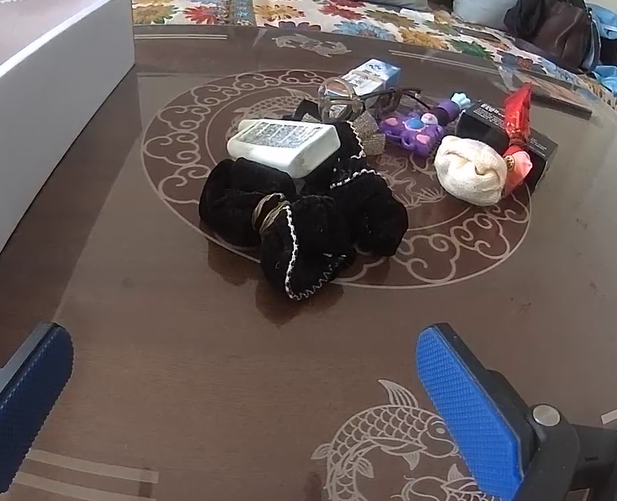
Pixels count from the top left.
Looking through the camera, the white bottle located at (x=286, y=145) is about 27.0 centimetres away.
The distance between the lens and the blue-white carton located at (x=376, y=75) is 43.5 centimetres.
The estimated distance from pixel (x=451, y=496) to the red wrapped sweet located at (x=516, y=127) is 31.1 centimetres.
The dark bag located at (x=563, y=27) lies at a distance from the blue-white carton located at (x=376, y=75) of about 112.0 centimetres.
Checking the dark bag located at (x=563, y=27) against the purple toy located at (x=416, y=130), the farther from the camera turns out to be the dark bag.
In the comparison between pixel (x=75, y=318) and pixel (x=451, y=496), the closer to the camera is pixel (x=451, y=496).
Taking depth into account, the white bottle located at (x=286, y=145) and pixel (x=75, y=318) are 17.3 centimetres apart.
The straight-line distance between pixel (x=233, y=147) and the purple toy located at (x=416, y=130) is 17.1 centimetres.
